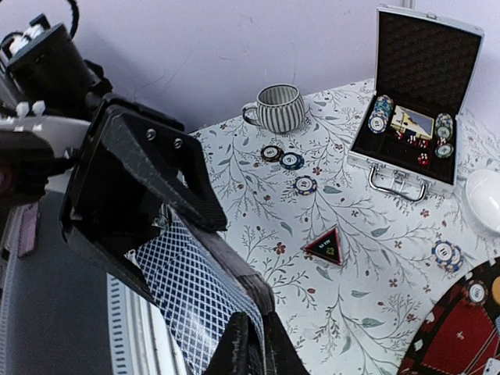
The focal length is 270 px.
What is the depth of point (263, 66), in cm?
60.6
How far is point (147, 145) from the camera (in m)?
0.12
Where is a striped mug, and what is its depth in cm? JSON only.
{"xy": [277, 108], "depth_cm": 49.1}
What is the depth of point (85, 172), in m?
0.13
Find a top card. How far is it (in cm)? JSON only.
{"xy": [191, 292], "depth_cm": 11.3}
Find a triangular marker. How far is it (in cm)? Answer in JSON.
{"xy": [328, 247], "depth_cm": 37.8}
